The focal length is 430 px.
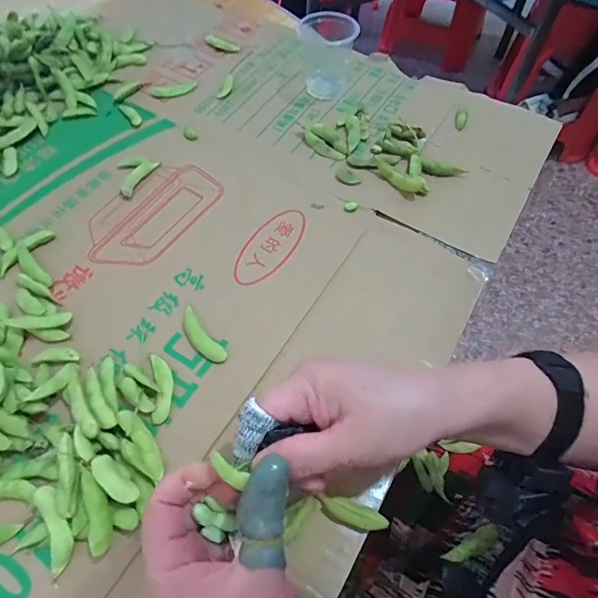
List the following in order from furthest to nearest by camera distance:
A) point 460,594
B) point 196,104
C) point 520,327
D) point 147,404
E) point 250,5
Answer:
1. point 520,327
2. point 250,5
3. point 196,104
4. point 460,594
5. point 147,404

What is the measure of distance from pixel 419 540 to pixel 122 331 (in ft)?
1.243

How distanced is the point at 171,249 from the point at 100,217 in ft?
0.265

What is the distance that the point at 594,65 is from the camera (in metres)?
1.152

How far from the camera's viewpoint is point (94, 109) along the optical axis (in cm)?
48.4

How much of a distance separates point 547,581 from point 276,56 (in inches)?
22.68

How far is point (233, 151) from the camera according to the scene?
0.453 meters

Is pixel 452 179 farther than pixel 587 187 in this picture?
No

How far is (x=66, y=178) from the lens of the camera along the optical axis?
436mm

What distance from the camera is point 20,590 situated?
0.256 meters

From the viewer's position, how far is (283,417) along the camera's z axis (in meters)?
0.238

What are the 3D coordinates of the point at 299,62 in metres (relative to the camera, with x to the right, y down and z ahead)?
(0.001, -0.281, 0.512)

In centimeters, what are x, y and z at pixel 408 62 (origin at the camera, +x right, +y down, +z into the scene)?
(50.3, -108.5, 198.3)

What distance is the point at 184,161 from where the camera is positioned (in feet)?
1.470

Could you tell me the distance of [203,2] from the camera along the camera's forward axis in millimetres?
604

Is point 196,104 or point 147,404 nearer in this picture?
point 147,404

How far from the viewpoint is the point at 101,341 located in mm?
342

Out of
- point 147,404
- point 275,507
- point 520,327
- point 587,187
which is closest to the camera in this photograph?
point 275,507

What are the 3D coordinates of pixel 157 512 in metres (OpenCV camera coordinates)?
(-0.073, 0.110, 0.222)

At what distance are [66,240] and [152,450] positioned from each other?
0.215 m

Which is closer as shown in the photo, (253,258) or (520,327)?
(253,258)

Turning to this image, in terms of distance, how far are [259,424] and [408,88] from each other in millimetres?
441

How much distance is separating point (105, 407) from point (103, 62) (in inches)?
17.32
